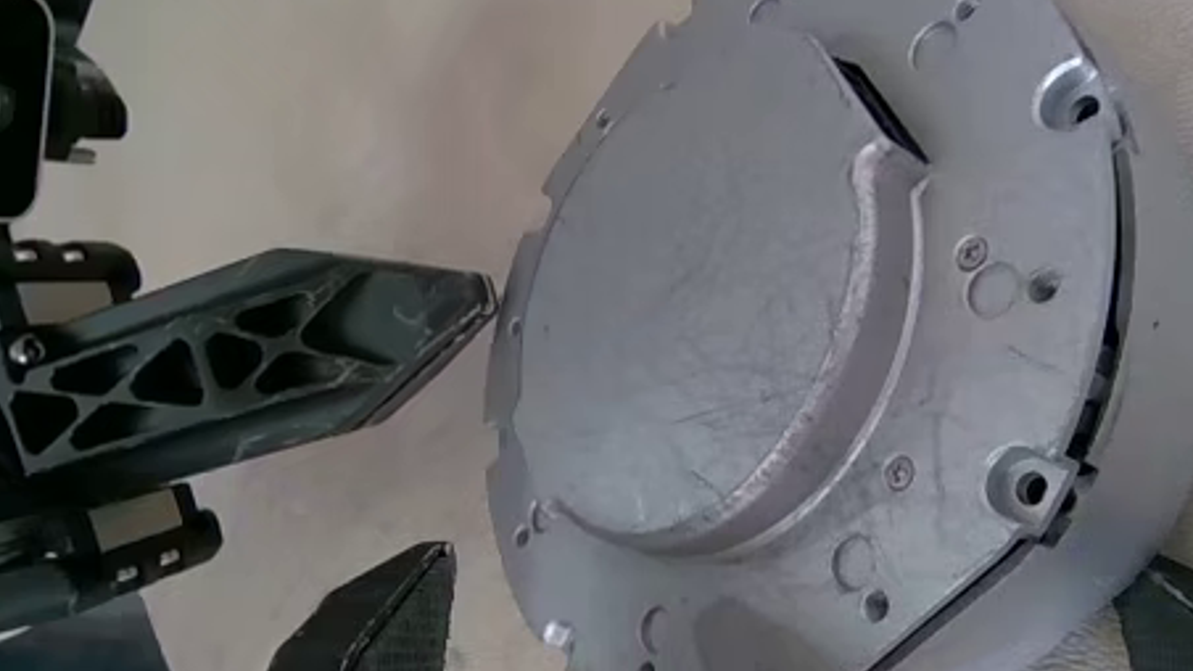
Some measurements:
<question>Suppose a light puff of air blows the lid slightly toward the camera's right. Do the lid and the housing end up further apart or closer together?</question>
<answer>Closer together.</answer>
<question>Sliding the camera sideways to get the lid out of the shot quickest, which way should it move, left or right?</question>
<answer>Left.</answer>
